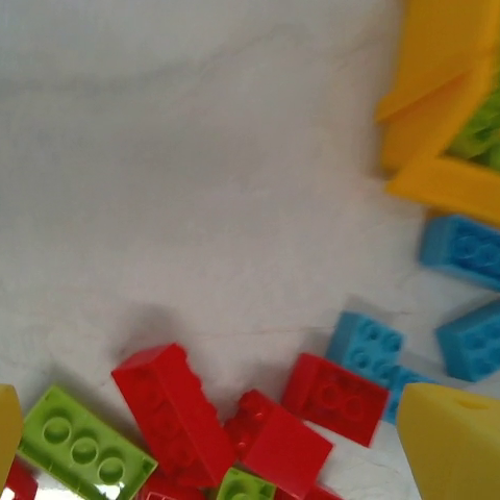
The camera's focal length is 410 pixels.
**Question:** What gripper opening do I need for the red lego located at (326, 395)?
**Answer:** About 3.1cm.

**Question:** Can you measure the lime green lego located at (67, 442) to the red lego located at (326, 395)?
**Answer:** About 13.0cm.

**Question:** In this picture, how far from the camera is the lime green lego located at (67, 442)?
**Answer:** About 18.8cm.

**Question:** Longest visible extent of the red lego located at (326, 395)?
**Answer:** About 5.2cm.

